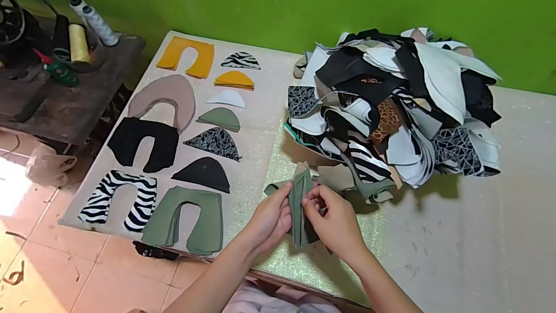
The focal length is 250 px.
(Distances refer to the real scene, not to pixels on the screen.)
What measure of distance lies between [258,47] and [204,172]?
1.362 feet

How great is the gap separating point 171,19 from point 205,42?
0.127m

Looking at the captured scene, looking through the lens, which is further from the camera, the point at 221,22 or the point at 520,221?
the point at 221,22

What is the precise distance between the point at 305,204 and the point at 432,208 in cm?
34.3

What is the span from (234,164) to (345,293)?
370 millimetres

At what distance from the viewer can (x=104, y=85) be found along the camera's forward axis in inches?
28.25

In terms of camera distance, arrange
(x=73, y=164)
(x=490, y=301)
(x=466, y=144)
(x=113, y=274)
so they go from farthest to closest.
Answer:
(x=73, y=164), (x=113, y=274), (x=490, y=301), (x=466, y=144)

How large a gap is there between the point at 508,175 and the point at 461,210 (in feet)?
0.493

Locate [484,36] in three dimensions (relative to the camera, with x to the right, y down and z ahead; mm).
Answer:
(463, -269, 557)

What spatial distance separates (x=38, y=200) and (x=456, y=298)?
180.8 centimetres

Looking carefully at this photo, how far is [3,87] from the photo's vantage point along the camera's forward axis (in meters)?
0.705

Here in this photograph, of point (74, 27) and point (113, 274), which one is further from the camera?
point (113, 274)

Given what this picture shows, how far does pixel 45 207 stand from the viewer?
1305 millimetres

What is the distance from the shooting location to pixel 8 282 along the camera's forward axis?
1171 mm

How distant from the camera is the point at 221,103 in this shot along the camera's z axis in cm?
68.2

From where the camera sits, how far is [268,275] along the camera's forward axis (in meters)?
0.520

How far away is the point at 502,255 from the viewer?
51.7 centimetres

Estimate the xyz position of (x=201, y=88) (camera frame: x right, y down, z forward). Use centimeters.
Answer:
(-21.6, -19.3, 70.4)

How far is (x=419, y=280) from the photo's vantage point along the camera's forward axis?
19.78 inches

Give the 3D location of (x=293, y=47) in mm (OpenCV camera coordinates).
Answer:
(44, -318, 724)

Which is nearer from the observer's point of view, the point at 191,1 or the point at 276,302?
the point at 276,302

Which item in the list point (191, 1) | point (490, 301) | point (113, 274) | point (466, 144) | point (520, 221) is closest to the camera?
point (466, 144)

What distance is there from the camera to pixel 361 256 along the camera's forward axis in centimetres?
34.4
